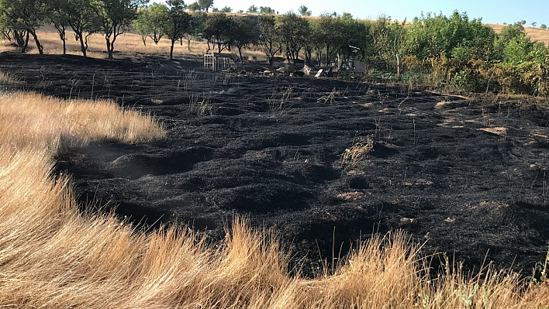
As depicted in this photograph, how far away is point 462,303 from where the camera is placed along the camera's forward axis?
8.07ft

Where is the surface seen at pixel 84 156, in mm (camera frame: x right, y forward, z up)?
(-2899, 6191, -24)

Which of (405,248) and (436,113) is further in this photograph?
(436,113)

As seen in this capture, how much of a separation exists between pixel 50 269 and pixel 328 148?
5.68 m

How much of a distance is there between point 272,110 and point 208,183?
686cm

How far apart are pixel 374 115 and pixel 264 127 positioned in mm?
3845

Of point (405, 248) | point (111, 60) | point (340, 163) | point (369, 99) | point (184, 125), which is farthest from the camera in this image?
point (111, 60)

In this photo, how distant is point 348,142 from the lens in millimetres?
8070

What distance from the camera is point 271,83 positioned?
60.8ft

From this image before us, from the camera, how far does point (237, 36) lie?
1345 inches

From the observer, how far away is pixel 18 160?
171 inches

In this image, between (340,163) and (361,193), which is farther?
(340,163)

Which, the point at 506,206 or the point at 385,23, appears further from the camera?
the point at 385,23

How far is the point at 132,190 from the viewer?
4773 mm

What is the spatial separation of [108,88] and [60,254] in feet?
38.6

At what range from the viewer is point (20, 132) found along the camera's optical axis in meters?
6.00

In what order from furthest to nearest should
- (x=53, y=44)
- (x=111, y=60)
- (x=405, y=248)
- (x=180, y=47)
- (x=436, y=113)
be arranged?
(x=180, y=47)
(x=53, y=44)
(x=111, y=60)
(x=436, y=113)
(x=405, y=248)

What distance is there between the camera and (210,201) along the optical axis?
4.62 meters

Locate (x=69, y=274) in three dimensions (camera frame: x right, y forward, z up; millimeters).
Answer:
(-1271, 2520, -745)

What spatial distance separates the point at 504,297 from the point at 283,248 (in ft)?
5.40

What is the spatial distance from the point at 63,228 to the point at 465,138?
8.54 meters

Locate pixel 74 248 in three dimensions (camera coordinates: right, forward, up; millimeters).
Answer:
(-1368, 2785, -643)

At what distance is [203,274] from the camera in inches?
107
